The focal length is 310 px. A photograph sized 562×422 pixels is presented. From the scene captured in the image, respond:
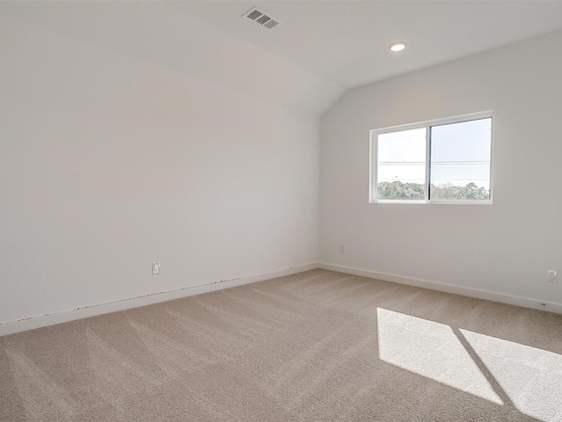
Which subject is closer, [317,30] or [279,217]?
[317,30]

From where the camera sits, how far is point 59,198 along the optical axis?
2.71 meters

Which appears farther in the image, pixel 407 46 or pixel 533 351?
pixel 407 46

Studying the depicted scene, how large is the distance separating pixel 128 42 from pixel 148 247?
2.01m

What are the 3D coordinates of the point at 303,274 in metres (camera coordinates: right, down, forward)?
(0.34, 0.96, 4.78)

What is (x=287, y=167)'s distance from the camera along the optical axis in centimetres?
474

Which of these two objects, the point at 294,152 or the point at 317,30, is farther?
the point at 294,152

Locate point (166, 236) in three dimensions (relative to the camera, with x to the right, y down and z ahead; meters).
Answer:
(-1.25, 0.28, 3.41)

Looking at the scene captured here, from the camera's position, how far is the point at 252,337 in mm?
2524

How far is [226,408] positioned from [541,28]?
13.8 feet

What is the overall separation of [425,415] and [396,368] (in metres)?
0.46

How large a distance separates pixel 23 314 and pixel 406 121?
4598 mm

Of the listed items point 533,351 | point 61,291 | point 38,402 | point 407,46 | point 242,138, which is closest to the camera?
point 38,402

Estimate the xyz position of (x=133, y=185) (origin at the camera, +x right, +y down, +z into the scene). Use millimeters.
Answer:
(-1493, -261, 3154)

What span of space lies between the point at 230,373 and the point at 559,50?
4119 millimetres

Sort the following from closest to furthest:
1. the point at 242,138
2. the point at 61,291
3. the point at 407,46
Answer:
the point at 61,291 → the point at 407,46 → the point at 242,138

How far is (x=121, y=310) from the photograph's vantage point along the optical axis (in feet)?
10.1

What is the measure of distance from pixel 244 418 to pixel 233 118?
3.34 metres

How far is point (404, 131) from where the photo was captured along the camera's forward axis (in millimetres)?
4355

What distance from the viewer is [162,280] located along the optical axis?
133 inches

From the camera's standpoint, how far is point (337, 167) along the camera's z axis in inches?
195

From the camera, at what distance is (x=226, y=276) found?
3.97m

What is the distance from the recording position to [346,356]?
2223mm
